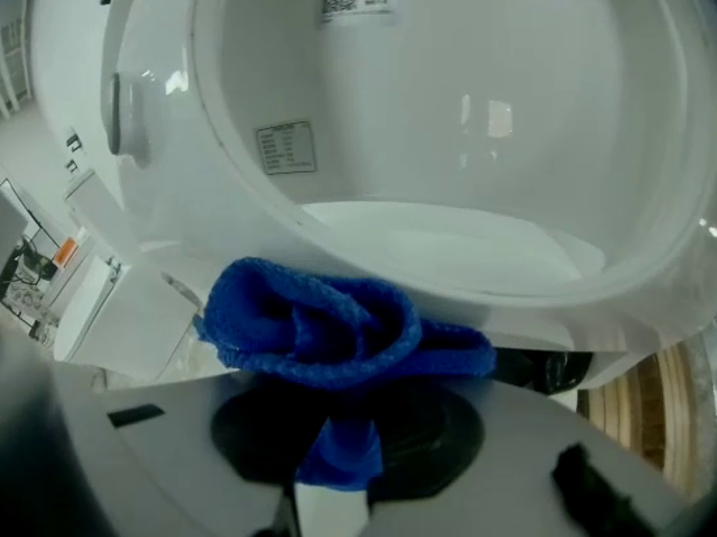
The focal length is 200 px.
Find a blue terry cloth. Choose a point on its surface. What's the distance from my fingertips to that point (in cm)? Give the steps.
Where the fingertips would meet: pixel (336, 349), depth ≈ 10.7 cm
Blue terry cloth: pixel (324, 332), depth ≈ 9.3 cm
Ahead = object depth - fingertip depth = 9.3 - 10.7 = -1.4 cm
Right of the fingertips ≈ -0.5 cm
Down from the fingertips ≈ -1.6 cm
Total distance = sqrt(ahead^2 + right^2 + down^2) = sqrt((-1.4)^2 + (-0.5)^2 + (-1.6)^2) = 2.2 cm
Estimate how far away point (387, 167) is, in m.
0.122
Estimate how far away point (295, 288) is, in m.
0.093
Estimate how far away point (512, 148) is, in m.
0.089
